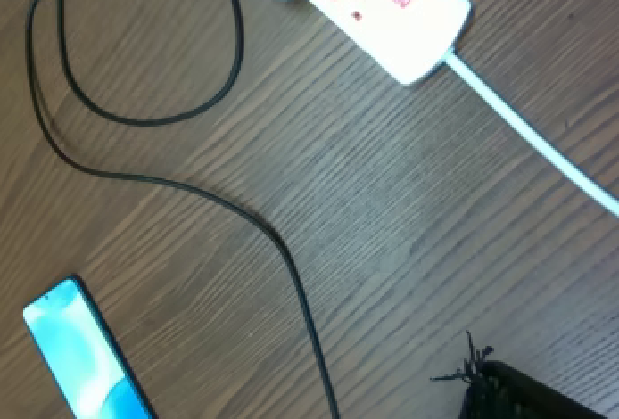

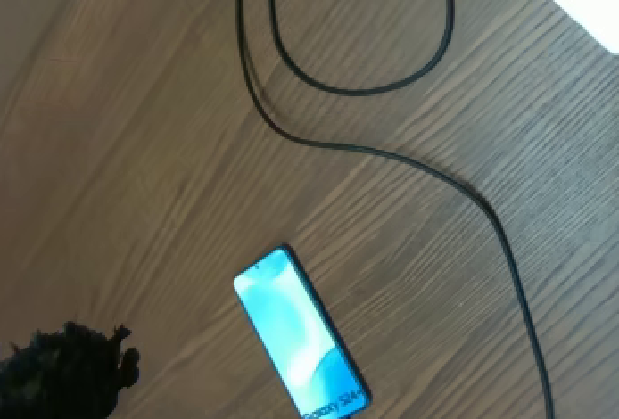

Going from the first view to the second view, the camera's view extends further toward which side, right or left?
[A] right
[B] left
B

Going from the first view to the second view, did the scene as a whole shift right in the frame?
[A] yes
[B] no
A

